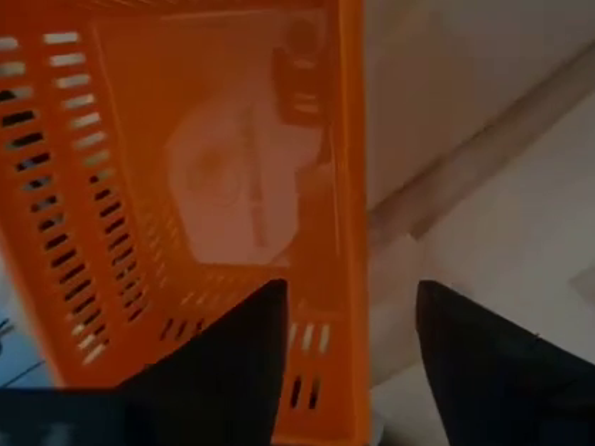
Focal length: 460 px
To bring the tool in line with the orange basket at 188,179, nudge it left.
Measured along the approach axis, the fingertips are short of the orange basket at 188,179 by 3.5 inches.
